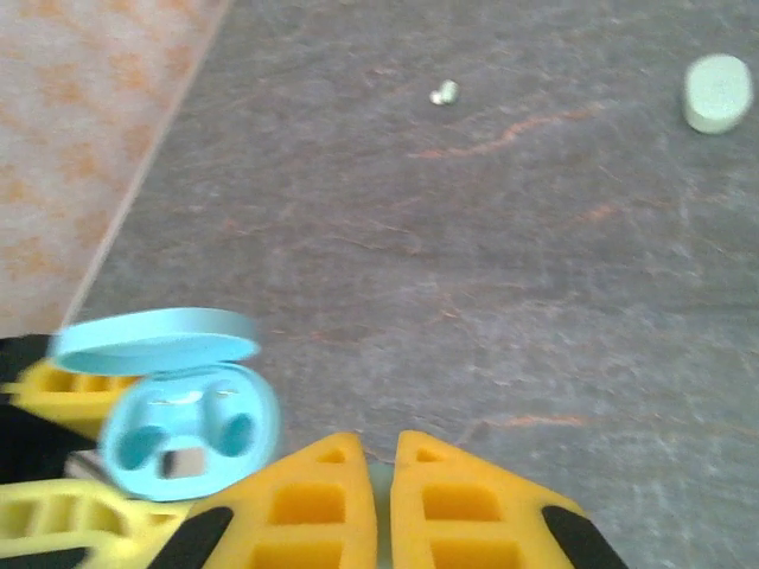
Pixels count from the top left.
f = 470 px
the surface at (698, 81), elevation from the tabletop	2.4 cm
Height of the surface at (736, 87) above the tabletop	2.5 cm
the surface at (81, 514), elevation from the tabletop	26.9 cm
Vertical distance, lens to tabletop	38.1 cm
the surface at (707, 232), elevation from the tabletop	0.0 cm
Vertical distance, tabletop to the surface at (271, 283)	0.0 cm
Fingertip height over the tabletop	28.7 cm
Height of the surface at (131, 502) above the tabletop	26.2 cm
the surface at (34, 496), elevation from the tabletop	27.7 cm
